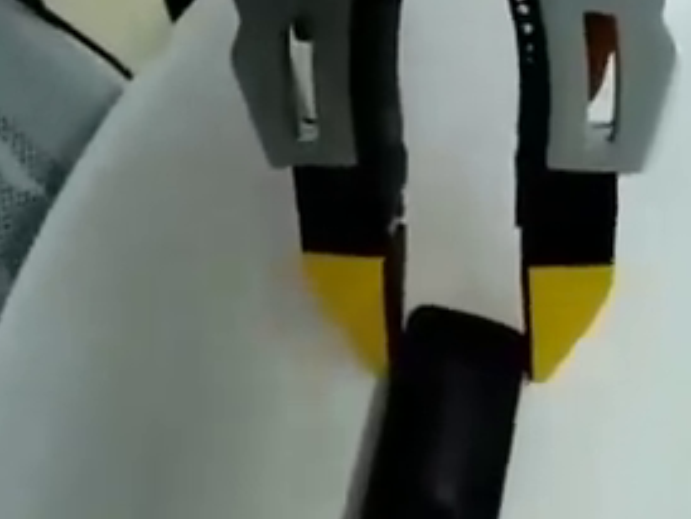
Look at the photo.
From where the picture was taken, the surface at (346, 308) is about 144 mm away.
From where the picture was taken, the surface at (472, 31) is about 240 mm away.
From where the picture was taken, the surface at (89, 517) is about 151 mm away.
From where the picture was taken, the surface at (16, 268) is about 230 mm away.
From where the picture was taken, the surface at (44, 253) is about 205 mm away.
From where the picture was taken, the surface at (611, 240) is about 112 mm away.
